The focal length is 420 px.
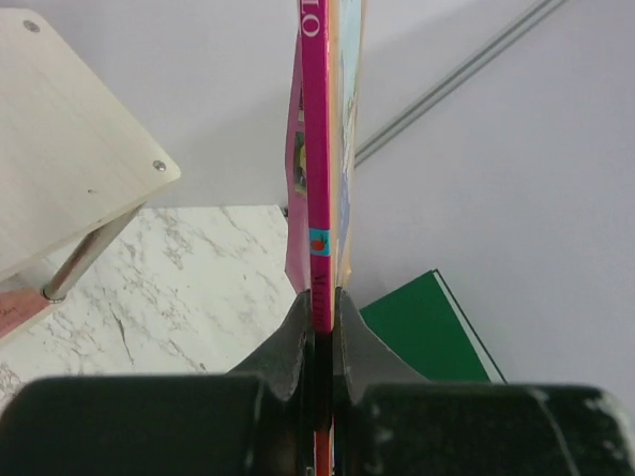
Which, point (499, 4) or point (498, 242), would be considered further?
point (498, 242)

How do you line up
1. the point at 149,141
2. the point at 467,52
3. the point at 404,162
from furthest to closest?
the point at 404,162, the point at 467,52, the point at 149,141

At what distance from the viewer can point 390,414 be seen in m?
0.032

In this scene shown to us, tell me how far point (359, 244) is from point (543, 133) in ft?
1.580

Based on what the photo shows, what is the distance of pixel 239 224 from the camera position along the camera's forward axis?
974 millimetres

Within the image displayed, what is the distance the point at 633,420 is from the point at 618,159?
1.534ft

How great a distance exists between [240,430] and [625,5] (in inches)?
36.53

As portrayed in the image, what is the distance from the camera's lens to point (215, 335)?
77.2cm

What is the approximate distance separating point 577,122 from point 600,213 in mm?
171

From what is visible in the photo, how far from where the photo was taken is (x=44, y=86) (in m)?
0.352

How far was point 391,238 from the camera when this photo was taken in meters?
1.009

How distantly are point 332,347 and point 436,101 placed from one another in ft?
2.890

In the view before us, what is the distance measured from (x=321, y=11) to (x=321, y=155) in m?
0.024

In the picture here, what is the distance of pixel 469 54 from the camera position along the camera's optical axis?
0.797m

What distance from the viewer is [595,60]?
715 mm

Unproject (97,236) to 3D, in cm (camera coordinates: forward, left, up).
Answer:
(45.9, 23.9, 0.1)

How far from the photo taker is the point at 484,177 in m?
0.856

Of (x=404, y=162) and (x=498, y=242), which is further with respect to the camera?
(x=404, y=162)

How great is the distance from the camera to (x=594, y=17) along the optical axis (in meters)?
0.707

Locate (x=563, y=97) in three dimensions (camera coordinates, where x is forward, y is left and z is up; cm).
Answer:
(75.1, -45.3, 25.8)

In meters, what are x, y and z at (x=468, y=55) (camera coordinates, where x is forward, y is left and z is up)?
(0.799, -0.293, 0.355)

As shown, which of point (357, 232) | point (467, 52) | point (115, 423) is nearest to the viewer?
point (115, 423)

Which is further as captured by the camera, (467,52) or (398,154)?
(398,154)
